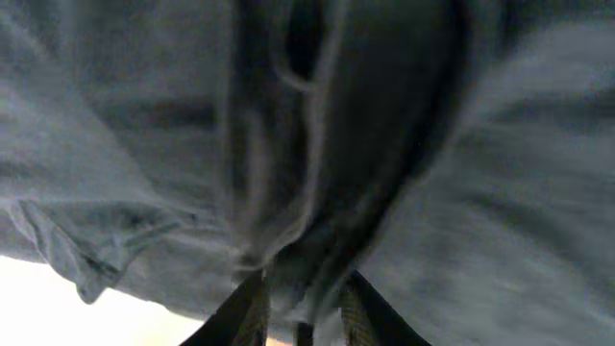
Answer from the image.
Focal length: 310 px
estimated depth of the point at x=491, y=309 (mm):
98
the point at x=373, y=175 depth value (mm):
91
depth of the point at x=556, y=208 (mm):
80
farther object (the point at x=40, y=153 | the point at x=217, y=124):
point at x=40, y=153
